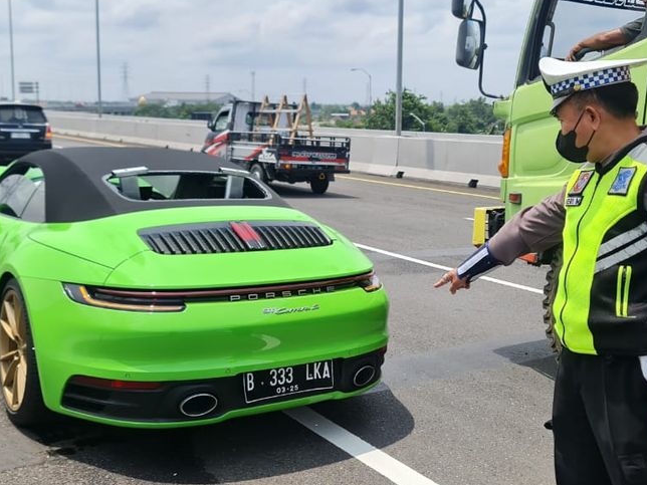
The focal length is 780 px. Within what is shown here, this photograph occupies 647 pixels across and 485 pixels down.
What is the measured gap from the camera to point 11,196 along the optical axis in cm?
496

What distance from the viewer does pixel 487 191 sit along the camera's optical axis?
17.7m

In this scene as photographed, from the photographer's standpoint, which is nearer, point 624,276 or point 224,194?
point 624,276

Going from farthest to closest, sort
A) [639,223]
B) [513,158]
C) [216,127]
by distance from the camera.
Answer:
[216,127] > [513,158] > [639,223]

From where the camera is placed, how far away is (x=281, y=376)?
3579 millimetres

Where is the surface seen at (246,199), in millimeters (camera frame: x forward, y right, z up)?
(4658, -461, 259)

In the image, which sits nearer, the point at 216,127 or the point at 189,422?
the point at 189,422

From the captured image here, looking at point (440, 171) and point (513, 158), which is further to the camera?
point (440, 171)

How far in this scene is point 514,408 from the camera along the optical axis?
175 inches

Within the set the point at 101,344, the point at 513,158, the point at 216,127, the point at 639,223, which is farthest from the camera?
the point at 216,127

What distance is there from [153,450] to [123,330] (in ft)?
2.47

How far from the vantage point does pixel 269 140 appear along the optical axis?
17.1m

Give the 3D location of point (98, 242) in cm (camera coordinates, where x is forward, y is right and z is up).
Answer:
(374, -108, 0)

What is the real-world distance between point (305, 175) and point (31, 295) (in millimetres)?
13106

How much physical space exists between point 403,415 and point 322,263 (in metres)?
1.03

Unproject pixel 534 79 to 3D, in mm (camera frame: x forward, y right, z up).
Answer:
(5481, 1482, 1141)

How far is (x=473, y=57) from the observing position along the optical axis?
6078mm

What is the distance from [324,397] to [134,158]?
2.04 m

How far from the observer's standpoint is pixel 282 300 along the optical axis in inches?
142

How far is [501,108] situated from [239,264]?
2980 millimetres

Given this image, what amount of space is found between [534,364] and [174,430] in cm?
255

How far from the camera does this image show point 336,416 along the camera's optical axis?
4.24 meters

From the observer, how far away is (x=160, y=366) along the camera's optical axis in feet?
11.0
